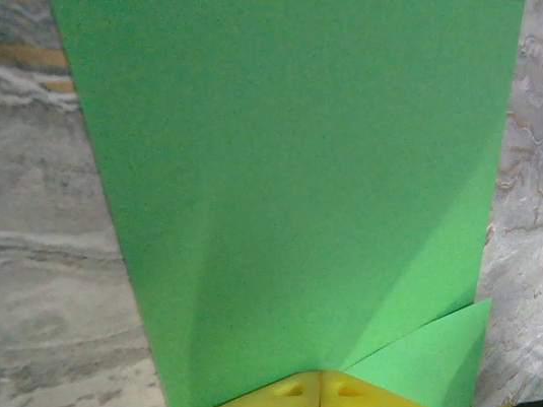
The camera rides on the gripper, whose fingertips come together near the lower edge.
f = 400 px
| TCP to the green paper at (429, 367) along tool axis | 3.2 centimeters. |
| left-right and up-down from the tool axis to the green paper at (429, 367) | Right: 3.7 centimeters, then down: 2.2 centimeters. |
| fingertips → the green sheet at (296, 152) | 5.6 centimeters. |
